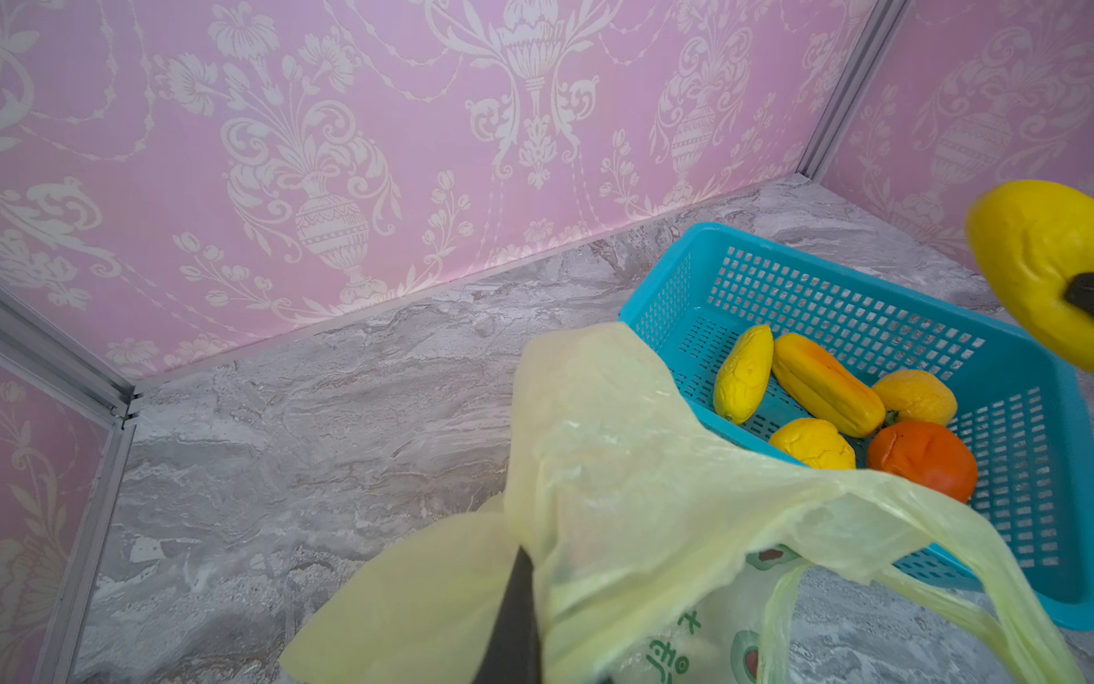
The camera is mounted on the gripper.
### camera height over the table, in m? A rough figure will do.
0.39 m

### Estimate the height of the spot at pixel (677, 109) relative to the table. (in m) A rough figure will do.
0.16 m

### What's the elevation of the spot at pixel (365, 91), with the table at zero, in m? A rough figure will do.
0.24 m

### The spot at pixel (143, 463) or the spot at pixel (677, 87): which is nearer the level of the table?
the spot at pixel (143, 463)

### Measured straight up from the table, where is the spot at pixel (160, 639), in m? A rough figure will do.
0.00 m

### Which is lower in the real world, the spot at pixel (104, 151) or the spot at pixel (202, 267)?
the spot at pixel (202, 267)

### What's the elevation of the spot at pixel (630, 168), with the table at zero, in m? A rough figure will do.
0.09 m

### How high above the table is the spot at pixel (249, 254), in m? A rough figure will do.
0.11 m

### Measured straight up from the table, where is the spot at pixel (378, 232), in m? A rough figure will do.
0.09 m

